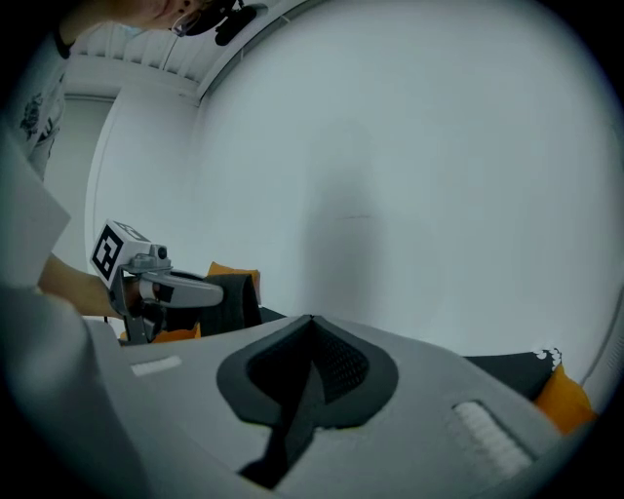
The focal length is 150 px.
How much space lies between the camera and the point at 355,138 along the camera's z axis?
350mm

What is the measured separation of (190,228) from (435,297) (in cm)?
161.0

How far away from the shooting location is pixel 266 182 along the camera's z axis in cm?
54.5

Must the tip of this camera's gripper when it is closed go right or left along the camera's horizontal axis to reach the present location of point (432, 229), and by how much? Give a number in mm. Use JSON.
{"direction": "right", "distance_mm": 275}

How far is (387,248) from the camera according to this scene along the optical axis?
1.106 feet

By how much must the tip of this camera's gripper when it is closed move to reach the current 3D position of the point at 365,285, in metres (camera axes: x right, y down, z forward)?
(0.145, 0.048, 0.267)

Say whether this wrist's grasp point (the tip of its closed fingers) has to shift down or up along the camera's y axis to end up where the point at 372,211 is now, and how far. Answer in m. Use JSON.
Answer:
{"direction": "up", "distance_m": 0.144}

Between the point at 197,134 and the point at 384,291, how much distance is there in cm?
195.7

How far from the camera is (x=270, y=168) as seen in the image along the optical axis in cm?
53.0

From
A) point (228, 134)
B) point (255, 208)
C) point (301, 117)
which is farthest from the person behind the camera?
point (228, 134)

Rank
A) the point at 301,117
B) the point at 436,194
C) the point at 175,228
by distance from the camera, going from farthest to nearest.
the point at 175,228, the point at 301,117, the point at 436,194

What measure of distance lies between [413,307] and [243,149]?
940 mm

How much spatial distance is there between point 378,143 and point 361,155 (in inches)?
2.21

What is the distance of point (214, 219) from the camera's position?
806 mm

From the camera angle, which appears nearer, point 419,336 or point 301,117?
point 419,336

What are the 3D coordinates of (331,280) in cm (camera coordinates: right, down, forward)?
(5.3, 9.8, 42.7)

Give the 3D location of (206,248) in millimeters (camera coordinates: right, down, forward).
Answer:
(-744, 6, 897)

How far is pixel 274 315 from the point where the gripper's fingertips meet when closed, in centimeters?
52.2

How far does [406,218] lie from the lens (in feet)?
1.014

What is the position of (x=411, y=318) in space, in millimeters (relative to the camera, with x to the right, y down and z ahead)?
(249, 179, 311)

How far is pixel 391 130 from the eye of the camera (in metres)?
0.297

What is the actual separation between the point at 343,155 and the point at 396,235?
262 mm

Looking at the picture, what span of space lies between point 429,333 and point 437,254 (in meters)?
0.203

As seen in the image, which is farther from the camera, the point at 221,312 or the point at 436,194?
the point at 436,194

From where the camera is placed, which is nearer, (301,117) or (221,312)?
(221,312)

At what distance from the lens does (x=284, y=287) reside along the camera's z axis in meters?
0.532

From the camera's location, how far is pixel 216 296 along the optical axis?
15.2 cm
